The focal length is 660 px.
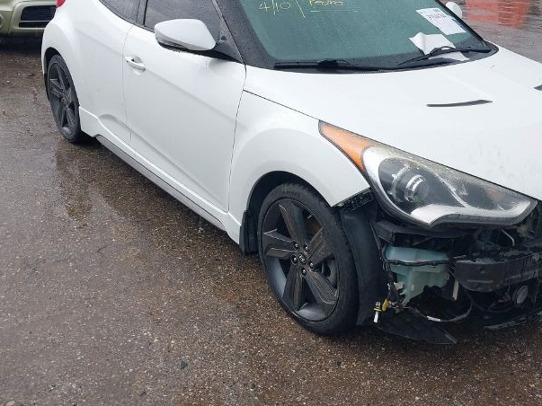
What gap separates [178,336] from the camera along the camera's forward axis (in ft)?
10.2

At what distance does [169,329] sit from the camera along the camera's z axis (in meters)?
3.17

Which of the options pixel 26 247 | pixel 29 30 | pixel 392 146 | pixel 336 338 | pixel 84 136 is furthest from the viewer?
pixel 29 30

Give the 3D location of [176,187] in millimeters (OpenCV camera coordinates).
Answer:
(-547, -92, 3851)

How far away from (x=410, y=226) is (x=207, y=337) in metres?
1.14

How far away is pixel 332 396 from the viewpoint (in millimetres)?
2743

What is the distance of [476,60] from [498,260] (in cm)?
149

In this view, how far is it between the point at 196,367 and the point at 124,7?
2497 mm

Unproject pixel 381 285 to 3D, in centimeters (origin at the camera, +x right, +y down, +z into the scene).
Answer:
(46, 34, 271)

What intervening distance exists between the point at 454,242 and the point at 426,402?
680mm

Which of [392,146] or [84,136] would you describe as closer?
[392,146]

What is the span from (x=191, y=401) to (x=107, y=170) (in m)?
2.74

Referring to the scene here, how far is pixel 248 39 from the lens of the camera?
10.8 ft

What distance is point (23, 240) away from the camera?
3984 millimetres

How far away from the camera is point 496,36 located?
11220 mm

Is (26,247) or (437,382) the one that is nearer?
(437,382)

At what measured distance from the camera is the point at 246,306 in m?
3.35

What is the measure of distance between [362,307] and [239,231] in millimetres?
860

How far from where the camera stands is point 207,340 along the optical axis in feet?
10.1

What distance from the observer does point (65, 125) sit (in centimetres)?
554

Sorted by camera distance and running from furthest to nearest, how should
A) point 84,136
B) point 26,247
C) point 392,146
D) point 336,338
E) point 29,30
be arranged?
point 29,30 > point 84,136 > point 26,247 > point 336,338 > point 392,146

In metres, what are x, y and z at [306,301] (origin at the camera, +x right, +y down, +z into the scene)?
(0.17, 0.47, 3.16)

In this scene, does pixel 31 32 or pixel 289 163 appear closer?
pixel 289 163
